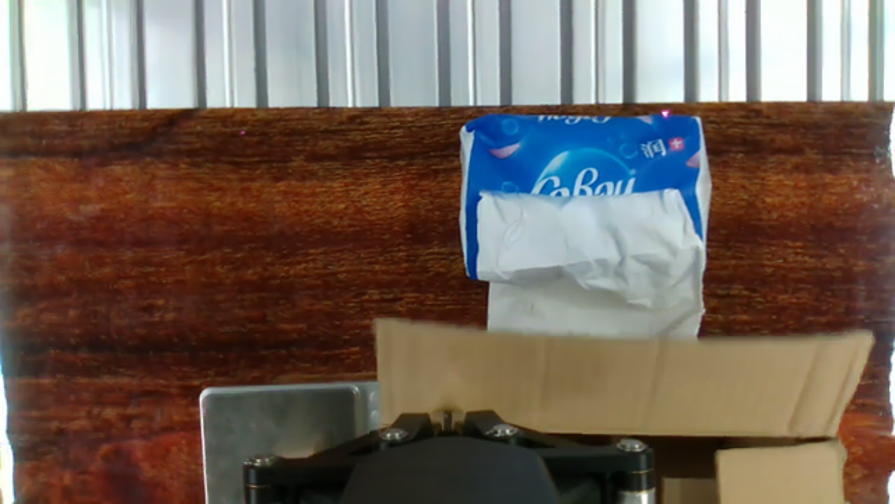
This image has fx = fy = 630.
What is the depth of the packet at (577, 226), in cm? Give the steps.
True span ≈ 14.5 cm
Endpoints: (460, 226), (706, 226)
Span in the image = 706 - 460 = 246 px
Depth = focal length · true span / span in the image = 630 · 14.5 / 246 = 37.1 cm
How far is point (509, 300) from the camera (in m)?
0.422
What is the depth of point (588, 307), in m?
0.418
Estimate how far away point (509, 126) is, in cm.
38.6
